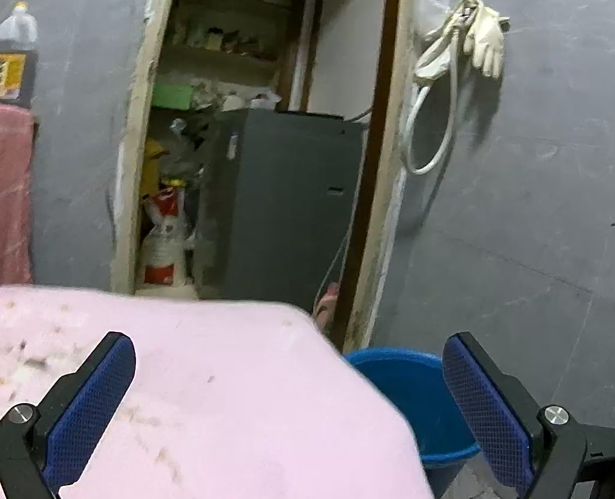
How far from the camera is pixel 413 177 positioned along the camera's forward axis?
1.049m

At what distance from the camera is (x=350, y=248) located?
119.2cm

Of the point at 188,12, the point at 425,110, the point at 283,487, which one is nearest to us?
the point at 283,487

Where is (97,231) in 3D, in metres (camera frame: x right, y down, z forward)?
(-0.475, -0.036, 0.734)

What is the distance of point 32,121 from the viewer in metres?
0.591

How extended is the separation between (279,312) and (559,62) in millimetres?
824

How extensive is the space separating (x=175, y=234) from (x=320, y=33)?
1364 mm

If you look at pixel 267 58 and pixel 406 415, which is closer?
pixel 406 415

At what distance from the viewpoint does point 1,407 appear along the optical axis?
178mm

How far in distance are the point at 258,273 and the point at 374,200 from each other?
1.704 feet

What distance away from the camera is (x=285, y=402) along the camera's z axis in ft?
0.956

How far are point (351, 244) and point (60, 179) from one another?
2.861 feet

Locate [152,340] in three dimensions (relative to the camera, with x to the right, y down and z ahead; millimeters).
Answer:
(-160, 97, 351)

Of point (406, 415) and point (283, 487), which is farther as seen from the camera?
point (406, 415)

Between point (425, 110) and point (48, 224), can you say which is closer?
point (48, 224)

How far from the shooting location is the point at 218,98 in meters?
1.879

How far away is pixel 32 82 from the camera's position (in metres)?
0.559

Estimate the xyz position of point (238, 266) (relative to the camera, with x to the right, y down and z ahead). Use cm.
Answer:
(-24.6, 6.3, 129.6)

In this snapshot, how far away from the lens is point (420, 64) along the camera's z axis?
0.846 m

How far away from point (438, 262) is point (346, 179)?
1.816 ft

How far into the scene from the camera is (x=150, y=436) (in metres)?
0.209

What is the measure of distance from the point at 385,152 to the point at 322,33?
1216mm

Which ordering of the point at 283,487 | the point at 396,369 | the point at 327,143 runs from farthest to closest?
the point at 327,143, the point at 396,369, the point at 283,487
